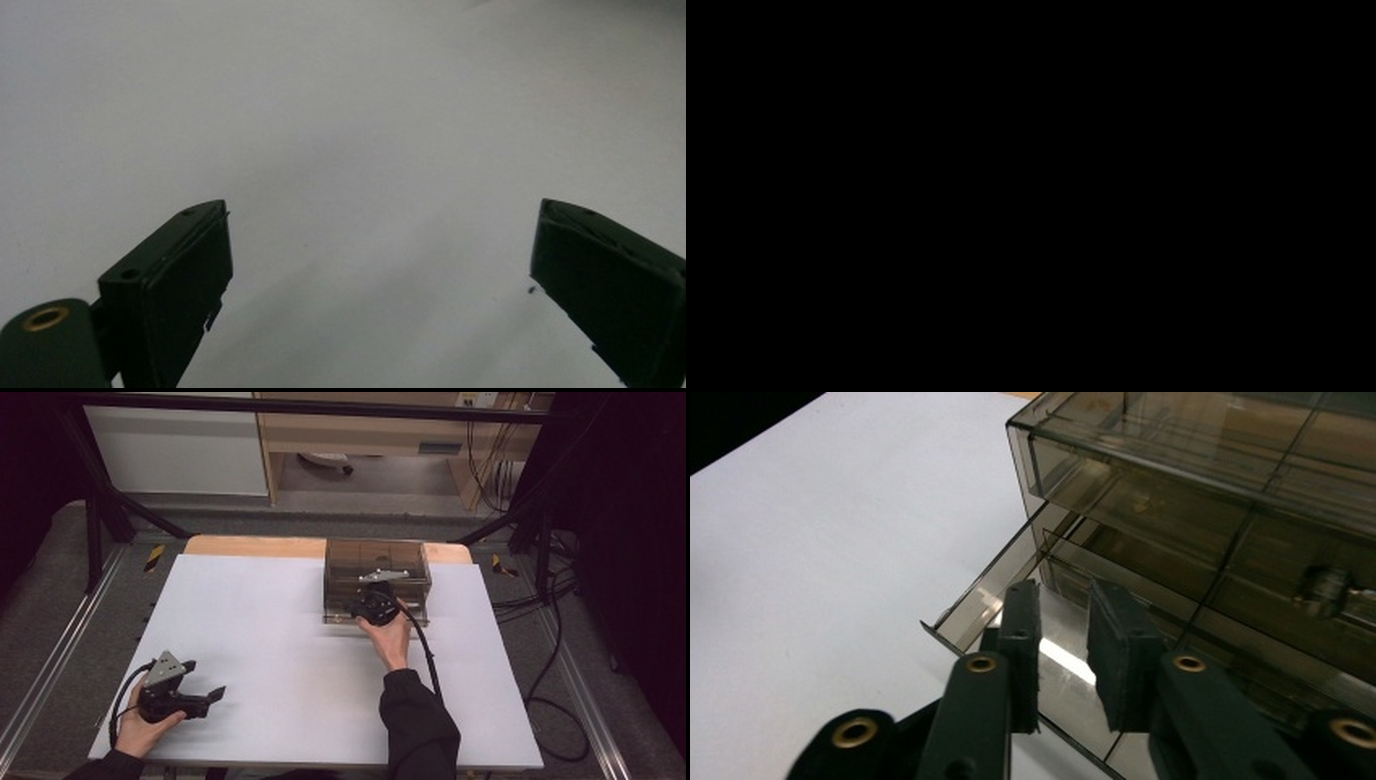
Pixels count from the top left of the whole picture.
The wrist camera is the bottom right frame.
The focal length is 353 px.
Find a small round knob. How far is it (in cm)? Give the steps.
Location: (1325, 586)
Edge pixels: (1312, 616), (1334, 567)
Apparent size = sqrt((1334 - 1312)^2 + (616 - 567)^2) = 54 px
Real size: about 1.3 cm
Depth = focal length * real size / apparent size = 353 * 1.3 / 54 = 8.5 cm
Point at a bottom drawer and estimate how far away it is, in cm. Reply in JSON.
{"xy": [991, 592], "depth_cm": 14.9}
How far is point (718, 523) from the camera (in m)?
0.304
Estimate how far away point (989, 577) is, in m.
0.142
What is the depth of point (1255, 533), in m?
0.091
